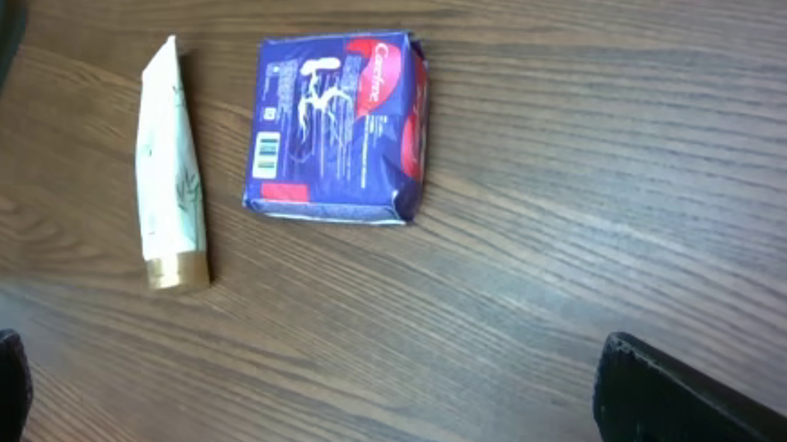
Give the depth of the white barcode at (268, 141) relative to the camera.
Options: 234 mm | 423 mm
423 mm

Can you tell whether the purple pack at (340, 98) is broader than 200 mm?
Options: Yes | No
No

